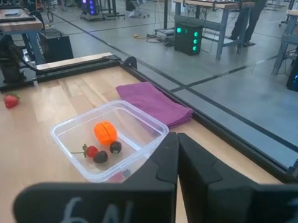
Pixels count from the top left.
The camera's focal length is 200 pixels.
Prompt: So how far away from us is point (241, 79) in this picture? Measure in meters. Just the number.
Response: 2.719

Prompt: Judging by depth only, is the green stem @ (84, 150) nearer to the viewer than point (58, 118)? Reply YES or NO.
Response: YES.

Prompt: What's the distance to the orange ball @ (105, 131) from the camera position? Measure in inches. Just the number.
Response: 16.3

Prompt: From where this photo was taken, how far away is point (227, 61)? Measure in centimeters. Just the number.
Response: 327.8

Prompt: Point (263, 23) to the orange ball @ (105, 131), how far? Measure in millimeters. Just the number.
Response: 6123

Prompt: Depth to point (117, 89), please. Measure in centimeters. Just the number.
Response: 60.2

